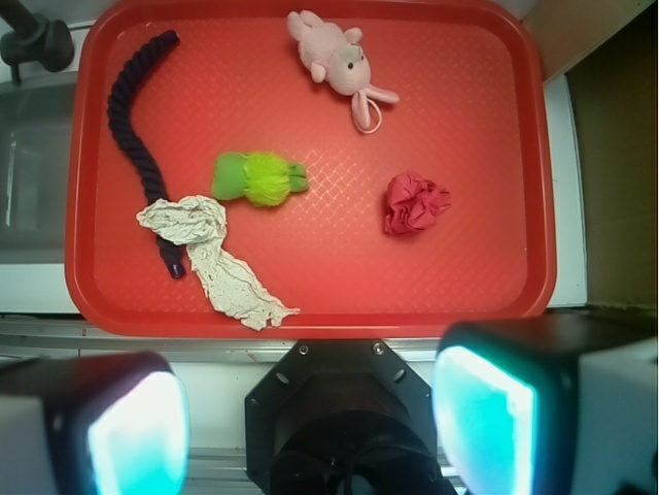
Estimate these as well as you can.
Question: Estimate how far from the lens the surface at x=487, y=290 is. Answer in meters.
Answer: 0.292 meters

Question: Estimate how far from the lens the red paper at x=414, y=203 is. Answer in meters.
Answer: 0.258 meters

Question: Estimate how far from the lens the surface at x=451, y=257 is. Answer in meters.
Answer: 0.293 meters

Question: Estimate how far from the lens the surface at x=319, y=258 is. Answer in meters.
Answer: 0.290 meters

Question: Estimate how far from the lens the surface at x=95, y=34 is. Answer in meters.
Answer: 0.284 meters

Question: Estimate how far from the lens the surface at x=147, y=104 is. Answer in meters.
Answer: 0.295 meters

